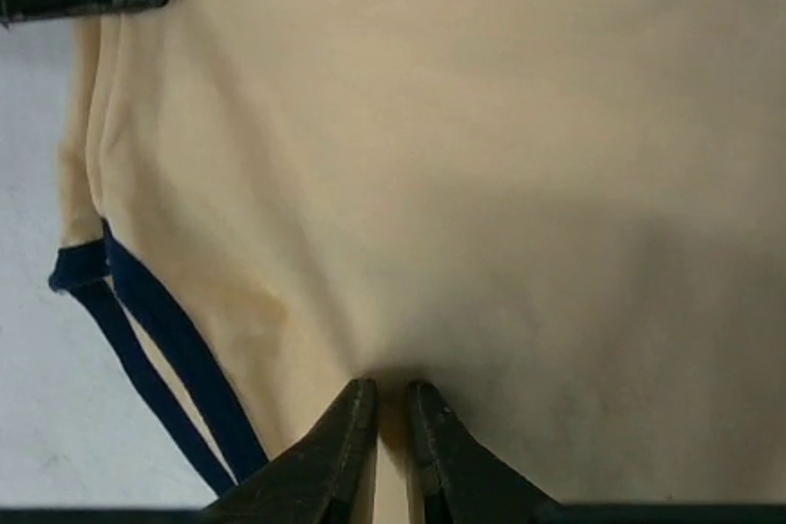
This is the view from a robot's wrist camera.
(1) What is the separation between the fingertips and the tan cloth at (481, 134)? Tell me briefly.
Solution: From the fingertips, the distance to the tan cloth at (481, 134) comes to 5.8 cm.
